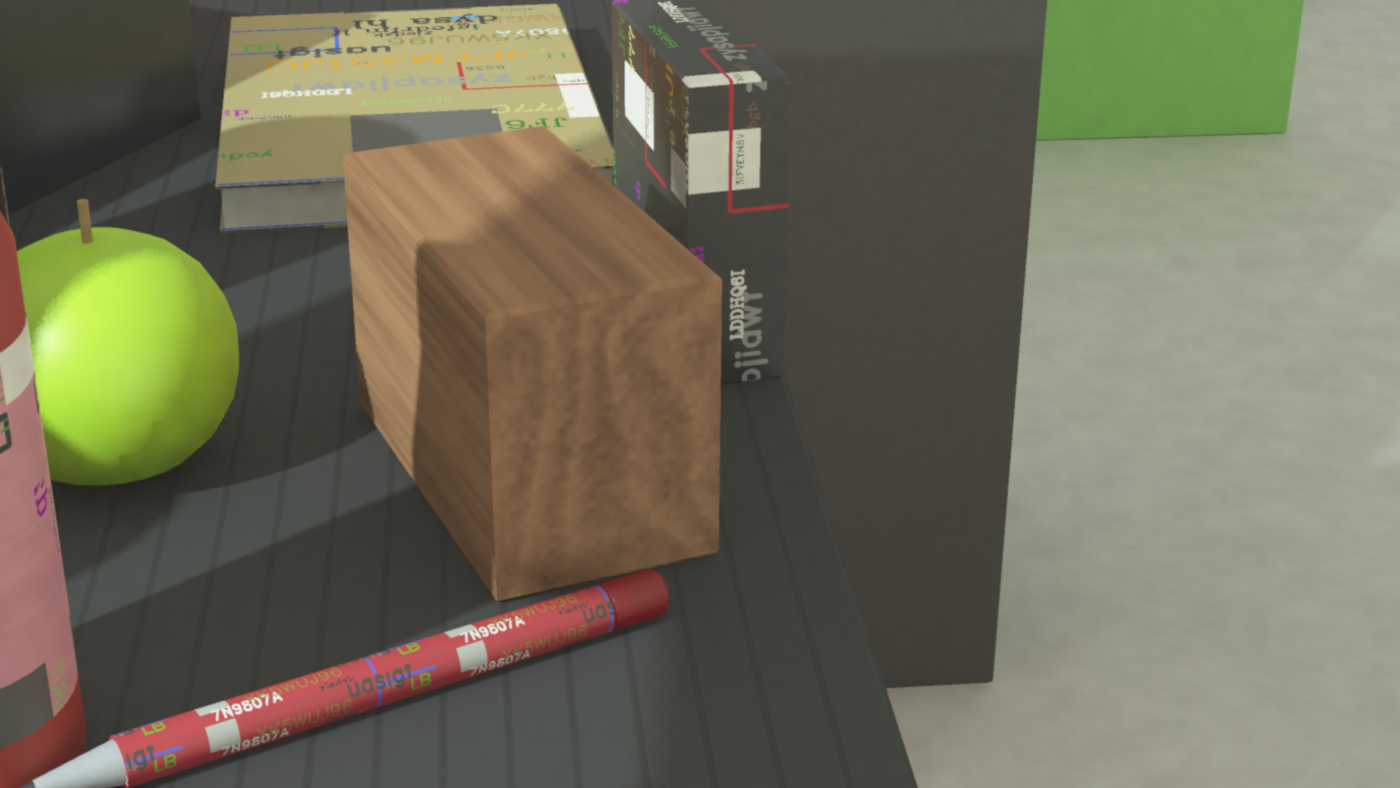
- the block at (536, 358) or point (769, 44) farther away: Point (769, 44).
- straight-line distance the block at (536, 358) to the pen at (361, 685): 76 mm.
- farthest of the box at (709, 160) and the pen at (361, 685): The box.
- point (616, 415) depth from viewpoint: 465 mm.
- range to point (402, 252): 492 mm.
